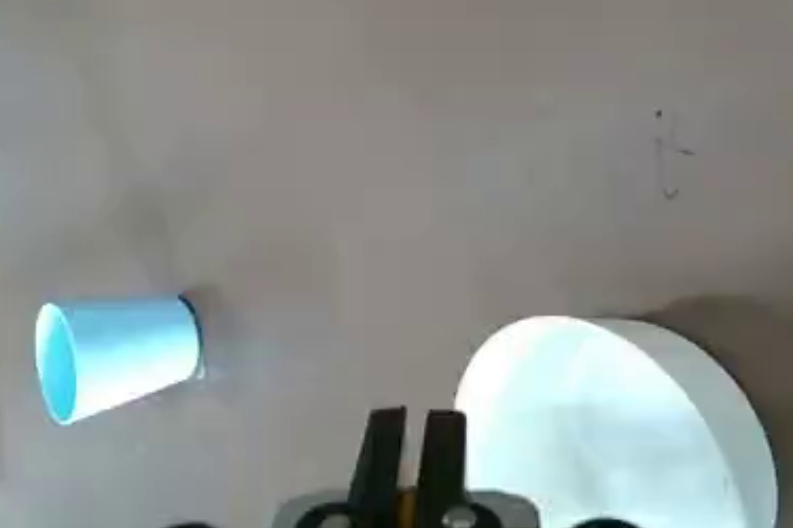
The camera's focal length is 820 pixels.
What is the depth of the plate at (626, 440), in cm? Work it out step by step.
Actual size: about 11.3 cm
Opposite edges: (454, 402), (775, 471)
Apparent size = sqrt((775 - 454)^2 + (471 - 402)^2) = 328 px
Distance = focal length * actual size / apparent size = 820 * 11.3 / 328 = 28.2 cm
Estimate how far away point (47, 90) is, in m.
0.715
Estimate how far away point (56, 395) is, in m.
0.516
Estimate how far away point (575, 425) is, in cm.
31.7
